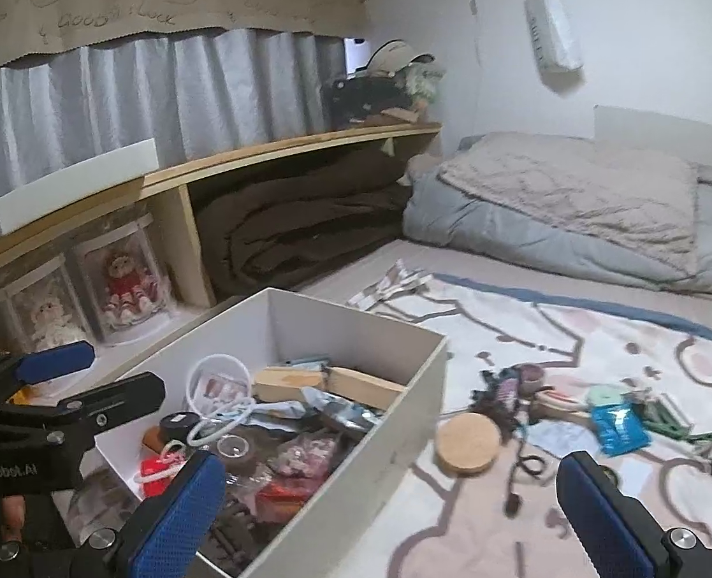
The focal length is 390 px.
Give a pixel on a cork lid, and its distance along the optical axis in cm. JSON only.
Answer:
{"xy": [468, 442], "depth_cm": 36.9}

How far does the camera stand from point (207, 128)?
98.2 centimetres

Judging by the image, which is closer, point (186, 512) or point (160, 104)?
point (186, 512)

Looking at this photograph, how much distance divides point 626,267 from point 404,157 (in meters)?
0.827

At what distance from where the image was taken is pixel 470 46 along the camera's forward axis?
1.163 meters

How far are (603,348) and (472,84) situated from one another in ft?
3.593

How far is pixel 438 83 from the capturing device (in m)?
1.245

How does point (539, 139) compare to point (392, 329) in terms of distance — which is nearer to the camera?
point (392, 329)

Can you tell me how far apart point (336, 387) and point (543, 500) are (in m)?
0.238

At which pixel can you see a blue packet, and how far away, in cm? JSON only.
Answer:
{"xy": [619, 427], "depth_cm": 34.0}

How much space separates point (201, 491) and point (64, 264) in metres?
0.693

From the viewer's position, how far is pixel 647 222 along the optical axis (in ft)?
2.371

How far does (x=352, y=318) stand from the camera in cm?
45.7

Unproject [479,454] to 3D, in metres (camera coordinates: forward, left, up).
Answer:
(0.357, -0.123, -0.165)

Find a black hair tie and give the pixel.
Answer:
(530,468)

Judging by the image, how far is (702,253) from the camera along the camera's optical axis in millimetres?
641

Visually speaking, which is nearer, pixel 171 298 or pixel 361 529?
pixel 361 529

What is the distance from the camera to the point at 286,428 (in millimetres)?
346

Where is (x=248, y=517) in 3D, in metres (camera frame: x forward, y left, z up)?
(0.262, 0.089, -0.175)

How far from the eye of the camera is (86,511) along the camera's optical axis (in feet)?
1.010
